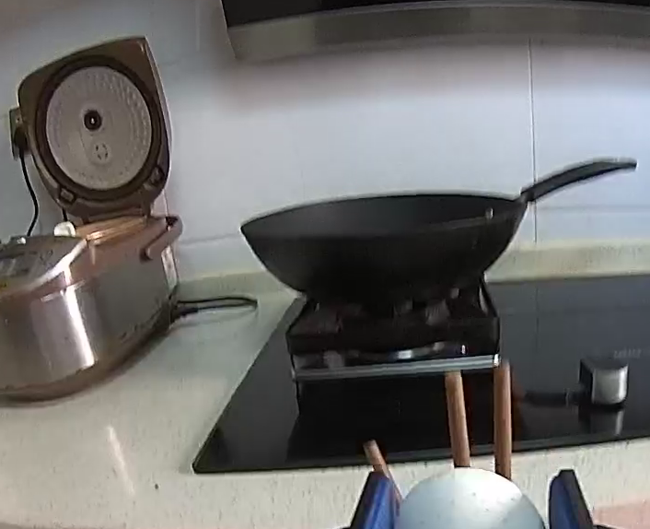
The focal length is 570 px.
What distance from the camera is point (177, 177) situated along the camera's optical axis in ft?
3.062

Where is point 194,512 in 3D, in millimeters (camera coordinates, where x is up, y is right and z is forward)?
(-175, -104, 385)

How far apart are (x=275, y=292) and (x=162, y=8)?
520 millimetres

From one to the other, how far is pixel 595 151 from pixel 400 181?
0.314 metres

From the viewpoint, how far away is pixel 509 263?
0.848 metres

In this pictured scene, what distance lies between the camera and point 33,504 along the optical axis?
421 millimetres

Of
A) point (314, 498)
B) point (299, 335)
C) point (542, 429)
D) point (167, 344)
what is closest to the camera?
point (314, 498)

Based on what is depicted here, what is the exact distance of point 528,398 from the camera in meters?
0.465

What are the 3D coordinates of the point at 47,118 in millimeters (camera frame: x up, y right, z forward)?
(242, -457, 821)

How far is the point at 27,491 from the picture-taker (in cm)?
44.3

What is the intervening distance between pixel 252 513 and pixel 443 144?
2.108 feet

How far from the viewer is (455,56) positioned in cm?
82.0

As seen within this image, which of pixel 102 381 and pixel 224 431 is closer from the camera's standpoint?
pixel 224 431

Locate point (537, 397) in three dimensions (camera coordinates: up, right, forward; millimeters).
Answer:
(-115, 184, 462)

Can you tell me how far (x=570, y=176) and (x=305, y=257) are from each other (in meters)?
0.356

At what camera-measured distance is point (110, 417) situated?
0.568 metres

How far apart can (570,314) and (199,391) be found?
44.3 centimetres

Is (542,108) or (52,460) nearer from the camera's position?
(52,460)

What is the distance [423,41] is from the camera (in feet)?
2.690

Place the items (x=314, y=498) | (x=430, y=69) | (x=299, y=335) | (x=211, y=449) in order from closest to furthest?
(x=314, y=498)
(x=211, y=449)
(x=299, y=335)
(x=430, y=69)

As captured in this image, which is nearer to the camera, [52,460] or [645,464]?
[645,464]

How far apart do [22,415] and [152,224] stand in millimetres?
310

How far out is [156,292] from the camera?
30.00 inches
